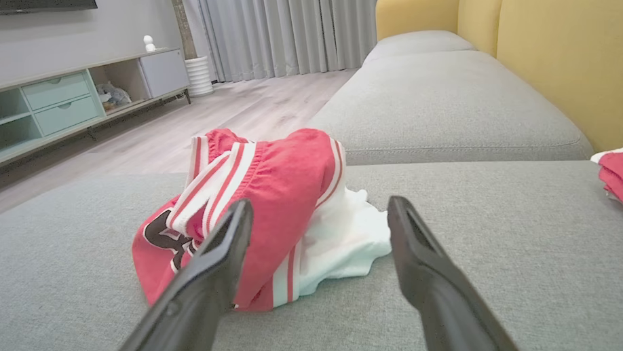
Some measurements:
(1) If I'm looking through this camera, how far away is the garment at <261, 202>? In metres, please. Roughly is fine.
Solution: 0.21 m
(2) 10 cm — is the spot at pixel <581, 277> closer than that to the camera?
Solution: no
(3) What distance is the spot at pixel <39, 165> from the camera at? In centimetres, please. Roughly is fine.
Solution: 208 cm
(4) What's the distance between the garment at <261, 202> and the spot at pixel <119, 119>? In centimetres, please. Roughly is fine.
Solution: 323 cm
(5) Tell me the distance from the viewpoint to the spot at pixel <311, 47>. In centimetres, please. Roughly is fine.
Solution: 371 cm
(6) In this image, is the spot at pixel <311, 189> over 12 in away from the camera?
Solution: no
